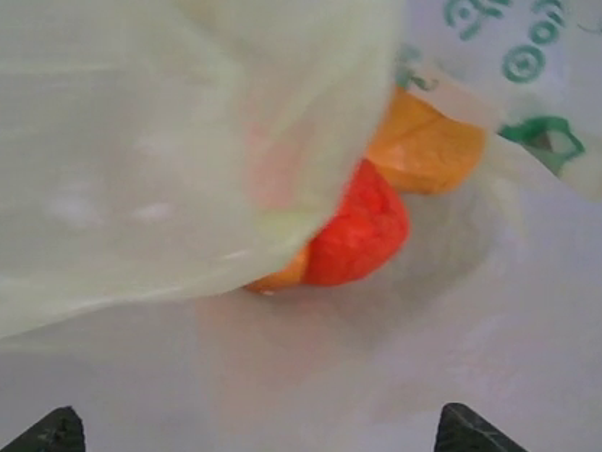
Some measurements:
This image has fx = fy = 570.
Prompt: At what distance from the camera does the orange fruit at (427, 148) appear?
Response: I'd say 11.9 inches.

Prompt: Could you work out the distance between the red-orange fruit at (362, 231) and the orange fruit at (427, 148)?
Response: ~3.0 inches

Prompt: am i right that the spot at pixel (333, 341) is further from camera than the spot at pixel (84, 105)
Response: yes

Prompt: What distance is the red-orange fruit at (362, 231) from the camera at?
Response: 9.9 inches or so.

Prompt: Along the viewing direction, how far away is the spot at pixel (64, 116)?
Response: Roughly 8.8 inches.

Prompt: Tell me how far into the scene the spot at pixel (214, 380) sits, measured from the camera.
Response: 9.4 inches or so.

